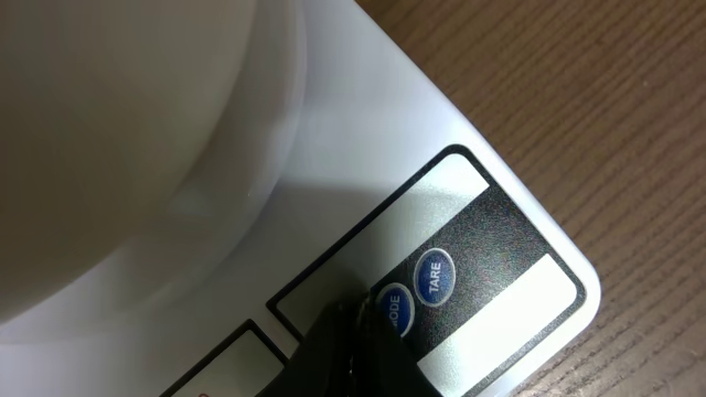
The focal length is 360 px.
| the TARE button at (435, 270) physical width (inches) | 0.4 |
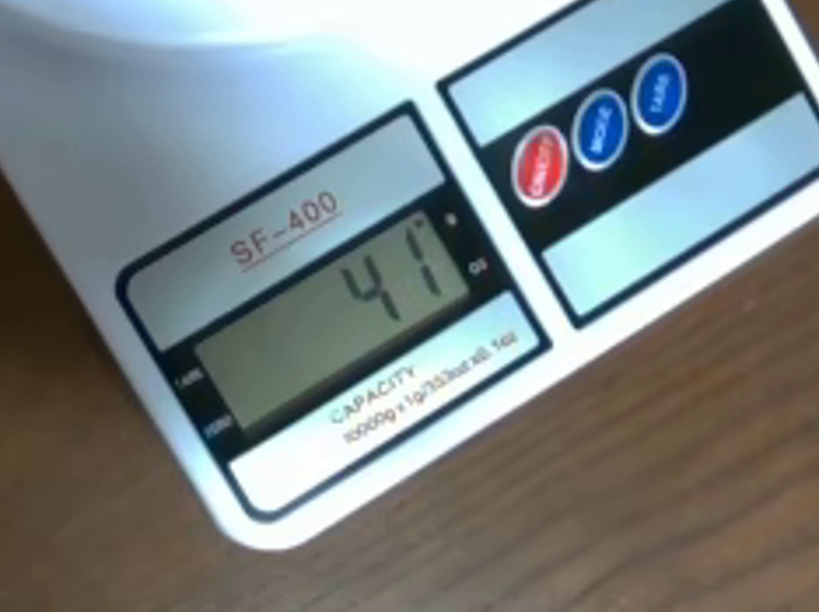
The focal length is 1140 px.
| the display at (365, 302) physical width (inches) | 0.7 |
